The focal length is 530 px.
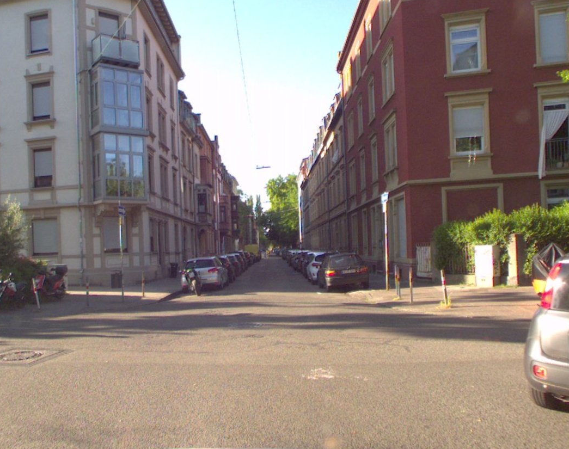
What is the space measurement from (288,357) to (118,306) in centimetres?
1071

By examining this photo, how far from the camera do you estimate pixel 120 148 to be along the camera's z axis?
951 inches

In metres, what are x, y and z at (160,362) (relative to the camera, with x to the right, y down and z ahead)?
(-1.77, 1.91, 7.18)

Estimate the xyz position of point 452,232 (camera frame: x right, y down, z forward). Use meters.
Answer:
(5.78, 0.32, 19.85)

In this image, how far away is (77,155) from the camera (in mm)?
24349

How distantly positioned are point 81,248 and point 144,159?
524 centimetres

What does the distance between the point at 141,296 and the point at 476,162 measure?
14.0 m

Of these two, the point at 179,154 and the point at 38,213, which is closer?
the point at 38,213

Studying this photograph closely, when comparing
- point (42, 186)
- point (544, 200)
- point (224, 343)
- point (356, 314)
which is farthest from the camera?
point (42, 186)

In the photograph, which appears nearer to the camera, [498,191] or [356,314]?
[356,314]

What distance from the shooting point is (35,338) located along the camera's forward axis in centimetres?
961

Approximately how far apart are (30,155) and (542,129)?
876 inches

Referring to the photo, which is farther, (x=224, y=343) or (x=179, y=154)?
(x=179, y=154)

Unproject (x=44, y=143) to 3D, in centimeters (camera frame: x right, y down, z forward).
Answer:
(-1175, -392, 2455)

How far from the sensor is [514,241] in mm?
17503

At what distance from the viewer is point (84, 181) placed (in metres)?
24.2

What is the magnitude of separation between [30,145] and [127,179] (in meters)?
5.40

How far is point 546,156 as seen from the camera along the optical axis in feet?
70.7

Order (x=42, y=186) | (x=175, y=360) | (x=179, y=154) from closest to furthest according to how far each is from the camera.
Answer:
(x=175, y=360)
(x=42, y=186)
(x=179, y=154)

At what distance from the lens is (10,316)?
14252 millimetres

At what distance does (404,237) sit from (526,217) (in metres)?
6.97

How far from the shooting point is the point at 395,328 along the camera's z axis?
1018 centimetres

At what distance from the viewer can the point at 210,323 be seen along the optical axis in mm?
11365
